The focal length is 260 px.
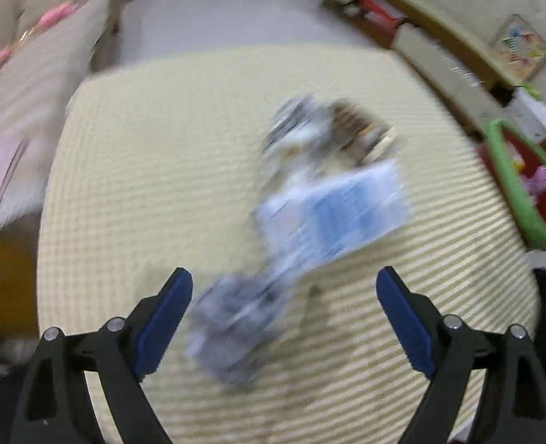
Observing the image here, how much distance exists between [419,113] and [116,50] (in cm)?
161.0

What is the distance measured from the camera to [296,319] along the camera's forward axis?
0.181 meters

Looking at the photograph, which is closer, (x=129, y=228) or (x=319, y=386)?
(x=319, y=386)

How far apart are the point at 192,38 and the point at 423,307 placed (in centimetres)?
155.1

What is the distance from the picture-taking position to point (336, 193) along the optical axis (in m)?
0.165

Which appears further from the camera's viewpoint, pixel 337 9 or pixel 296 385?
pixel 337 9

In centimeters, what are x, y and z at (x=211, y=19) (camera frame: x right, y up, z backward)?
(-41.6, 127.1, -123.5)

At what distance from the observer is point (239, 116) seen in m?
0.255

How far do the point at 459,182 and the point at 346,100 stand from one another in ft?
0.574

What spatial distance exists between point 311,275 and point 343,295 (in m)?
0.030

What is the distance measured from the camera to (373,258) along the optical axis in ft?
0.672

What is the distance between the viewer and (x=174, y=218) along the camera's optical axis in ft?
0.665

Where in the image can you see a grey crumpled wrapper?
[237, 327]

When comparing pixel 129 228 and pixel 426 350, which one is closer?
pixel 426 350

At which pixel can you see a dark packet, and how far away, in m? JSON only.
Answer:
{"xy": [358, 130], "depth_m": 0.224}

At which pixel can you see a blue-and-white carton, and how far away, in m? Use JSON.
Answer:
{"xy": [342, 206], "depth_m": 0.165}

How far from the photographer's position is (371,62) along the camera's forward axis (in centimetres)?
33.8

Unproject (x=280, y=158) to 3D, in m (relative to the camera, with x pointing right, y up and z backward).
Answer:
(0.005, 0.045, -0.181)

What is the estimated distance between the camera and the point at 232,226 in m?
0.205

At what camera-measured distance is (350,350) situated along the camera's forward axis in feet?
0.568
